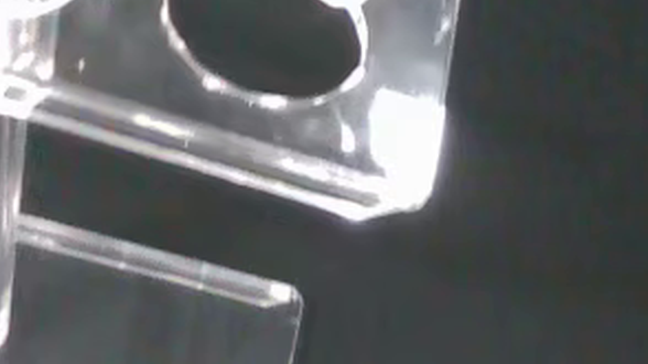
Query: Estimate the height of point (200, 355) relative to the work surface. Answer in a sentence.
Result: It's 0.0 centimetres up.
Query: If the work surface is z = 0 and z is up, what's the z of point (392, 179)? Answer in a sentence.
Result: It's 18.7 centimetres up.
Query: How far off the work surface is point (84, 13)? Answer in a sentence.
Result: Its height is 19.2 centimetres.
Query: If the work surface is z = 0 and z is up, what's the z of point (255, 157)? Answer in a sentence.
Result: Its height is 18.5 centimetres.
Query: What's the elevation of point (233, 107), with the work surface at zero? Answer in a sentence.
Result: Its height is 18.9 centimetres.
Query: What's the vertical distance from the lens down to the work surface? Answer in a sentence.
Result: It's 42.0 centimetres up.
